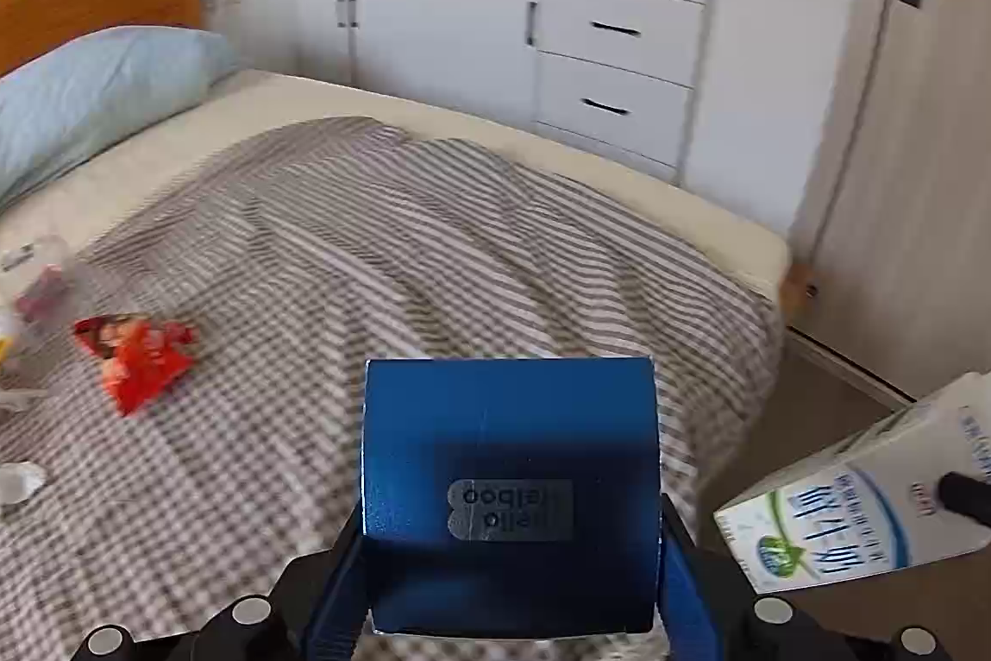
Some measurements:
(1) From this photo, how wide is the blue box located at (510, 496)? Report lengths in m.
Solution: 0.060 meters
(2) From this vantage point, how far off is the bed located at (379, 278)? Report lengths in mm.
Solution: 504 millimeters
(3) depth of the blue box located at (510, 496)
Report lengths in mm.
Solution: 102 millimeters
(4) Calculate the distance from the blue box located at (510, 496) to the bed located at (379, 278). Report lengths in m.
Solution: 0.438 meters
